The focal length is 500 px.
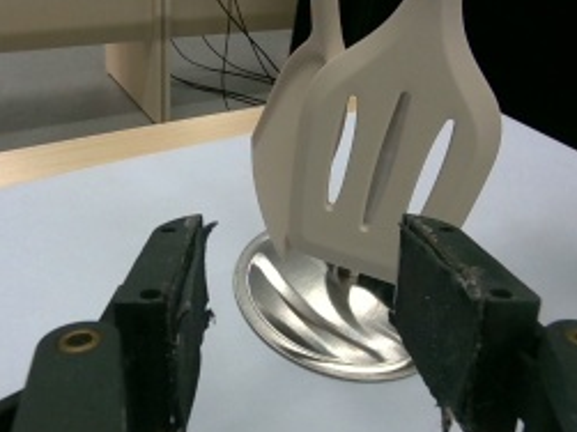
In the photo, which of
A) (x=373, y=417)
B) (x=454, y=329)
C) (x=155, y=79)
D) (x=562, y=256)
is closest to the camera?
(x=454, y=329)

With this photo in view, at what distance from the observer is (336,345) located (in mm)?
286

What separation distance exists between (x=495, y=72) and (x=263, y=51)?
2.816 ft

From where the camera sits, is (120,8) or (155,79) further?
(155,79)

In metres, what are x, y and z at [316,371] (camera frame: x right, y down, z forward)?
(0.015, 0.085, 0.273)

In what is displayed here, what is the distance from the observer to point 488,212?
436 mm

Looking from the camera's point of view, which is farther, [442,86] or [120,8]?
[120,8]

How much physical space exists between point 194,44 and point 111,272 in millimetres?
2025

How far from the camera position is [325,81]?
197 millimetres

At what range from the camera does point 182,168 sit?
0.42 m

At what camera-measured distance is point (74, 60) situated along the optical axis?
2.05m

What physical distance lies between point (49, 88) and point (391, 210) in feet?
6.33

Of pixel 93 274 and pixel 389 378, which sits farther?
pixel 93 274

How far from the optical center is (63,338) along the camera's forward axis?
6.9 centimetres

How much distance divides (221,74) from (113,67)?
1.436ft

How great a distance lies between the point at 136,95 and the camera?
5.876 feet

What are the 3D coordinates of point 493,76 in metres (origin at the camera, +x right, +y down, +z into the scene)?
(0.513, -0.351, 1.283)

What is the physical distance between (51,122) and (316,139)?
165.9 centimetres

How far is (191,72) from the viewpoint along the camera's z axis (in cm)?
206.8

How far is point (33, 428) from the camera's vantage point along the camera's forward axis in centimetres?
5.3

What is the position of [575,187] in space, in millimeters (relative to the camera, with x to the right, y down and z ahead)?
(277, -28, 495)

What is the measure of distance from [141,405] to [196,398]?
7.31 inches

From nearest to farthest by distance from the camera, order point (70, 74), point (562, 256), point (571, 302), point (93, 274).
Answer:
1. point (93, 274)
2. point (571, 302)
3. point (562, 256)
4. point (70, 74)
